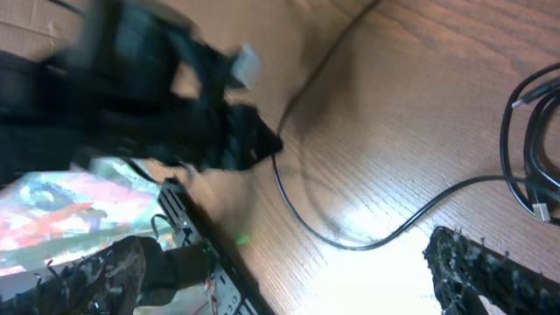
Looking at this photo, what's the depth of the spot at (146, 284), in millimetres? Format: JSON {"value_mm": 363}
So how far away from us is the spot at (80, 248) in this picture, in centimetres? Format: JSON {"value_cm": 98.7}
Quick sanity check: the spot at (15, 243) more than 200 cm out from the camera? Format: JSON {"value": false}
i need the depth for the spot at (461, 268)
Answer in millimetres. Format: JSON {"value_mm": 74}
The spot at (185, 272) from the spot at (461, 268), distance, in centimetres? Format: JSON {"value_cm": 41.8}
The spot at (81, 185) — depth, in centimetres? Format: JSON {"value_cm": 86.7}
